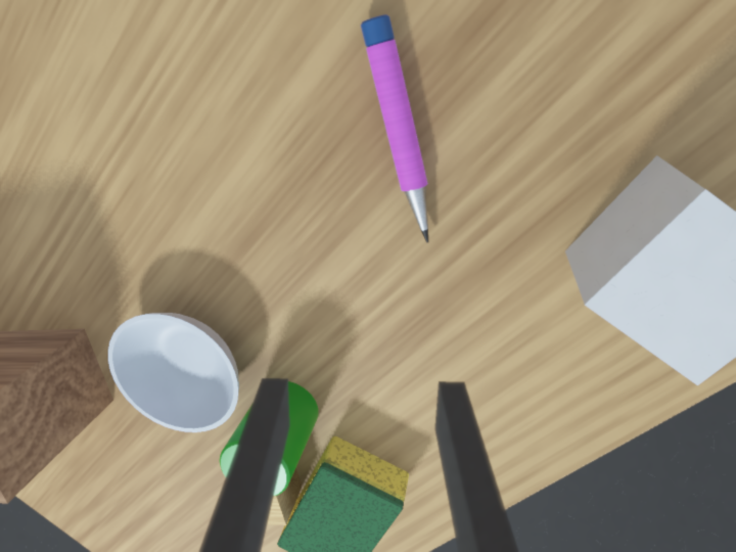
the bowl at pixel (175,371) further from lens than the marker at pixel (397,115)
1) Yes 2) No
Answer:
1) Yes
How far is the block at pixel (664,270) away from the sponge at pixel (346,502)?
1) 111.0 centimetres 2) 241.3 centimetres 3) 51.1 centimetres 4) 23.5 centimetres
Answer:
4) 23.5 centimetres
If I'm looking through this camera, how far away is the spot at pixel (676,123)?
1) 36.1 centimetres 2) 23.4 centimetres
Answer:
2) 23.4 centimetres
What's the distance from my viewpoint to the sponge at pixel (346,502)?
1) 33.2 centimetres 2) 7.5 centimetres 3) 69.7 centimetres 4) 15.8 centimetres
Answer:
1) 33.2 centimetres
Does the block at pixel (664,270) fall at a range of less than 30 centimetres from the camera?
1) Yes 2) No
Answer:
1) Yes
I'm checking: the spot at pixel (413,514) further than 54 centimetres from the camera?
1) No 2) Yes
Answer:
1) No
